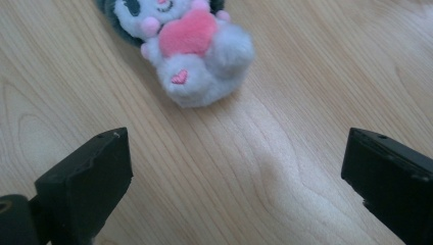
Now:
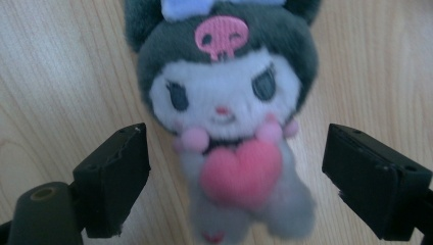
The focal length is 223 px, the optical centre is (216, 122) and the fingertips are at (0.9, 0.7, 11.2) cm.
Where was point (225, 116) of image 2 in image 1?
[166, 3]
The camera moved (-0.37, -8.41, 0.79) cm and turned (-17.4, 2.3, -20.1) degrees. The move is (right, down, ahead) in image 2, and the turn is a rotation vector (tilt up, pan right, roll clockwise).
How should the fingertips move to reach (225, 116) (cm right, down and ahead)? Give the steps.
In image 1: (166, 3)
Lens distortion: small
With the camera's turn undone = (166, 3) rotated by (17.4, -2.3, 20.1) degrees = (212, -121)
Disparity in y = -121 - 116 = -237 px
Pixels from centre = -121 - 122 = -243 px
Depth = (focal length * move down - pixels from centre * move ahead) / disparity = (223 * (-8.41) - (-243) * 0.79) / (-237) = (-1875.43 - (-191.97)) / (-237) = -1683.46 / (-237) = 7.1 cm
Right of the camera = (x - centre x) * depth / focal length = (225 - 216) * 7.1 / 223 = 0.3 cm
Down from the camera = (y - centre y) * depth / focal length = (116 - 122) * 7.1 / 223 = -0.2 cm
Offset = (right, down, depth) - fingertips = (0.3, -0.2, 7.1) - (0.9, 0.7, 11.2) = (-0.6, -0.9, -4.1) cm
Would the fingertips close on that exact spot? no
